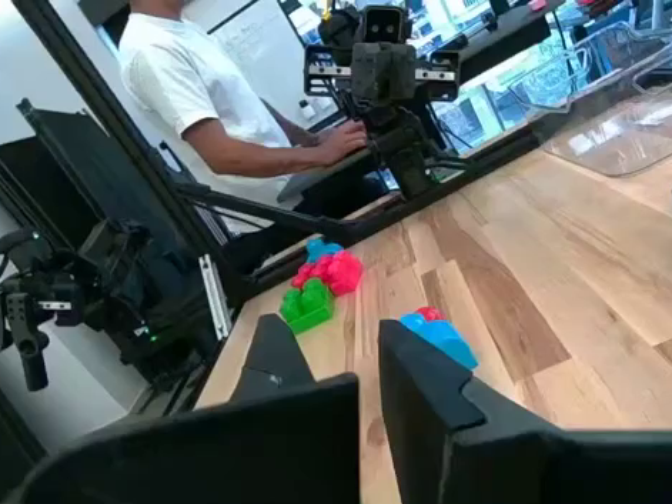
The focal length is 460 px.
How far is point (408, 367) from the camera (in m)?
0.086
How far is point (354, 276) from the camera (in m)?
0.629
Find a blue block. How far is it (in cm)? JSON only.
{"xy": [435, 329], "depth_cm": 35.2}
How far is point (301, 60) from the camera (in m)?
3.248
